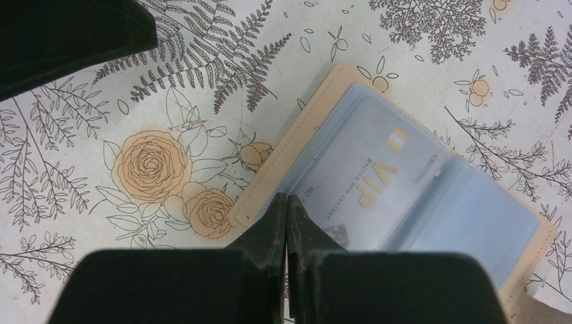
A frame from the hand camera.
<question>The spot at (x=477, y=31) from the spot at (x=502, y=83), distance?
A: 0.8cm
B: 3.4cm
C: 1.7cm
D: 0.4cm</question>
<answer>B</answer>
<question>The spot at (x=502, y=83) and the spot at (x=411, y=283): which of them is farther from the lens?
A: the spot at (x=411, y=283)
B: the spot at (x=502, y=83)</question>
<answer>B</answer>
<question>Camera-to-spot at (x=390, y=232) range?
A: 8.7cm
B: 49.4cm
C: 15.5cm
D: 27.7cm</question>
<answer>C</answer>
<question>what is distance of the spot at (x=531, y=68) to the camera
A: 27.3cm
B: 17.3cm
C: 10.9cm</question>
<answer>B</answer>
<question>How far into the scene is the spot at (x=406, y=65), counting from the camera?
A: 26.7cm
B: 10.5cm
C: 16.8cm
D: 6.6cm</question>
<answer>C</answer>
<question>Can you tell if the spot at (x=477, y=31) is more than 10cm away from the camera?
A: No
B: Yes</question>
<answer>B</answer>
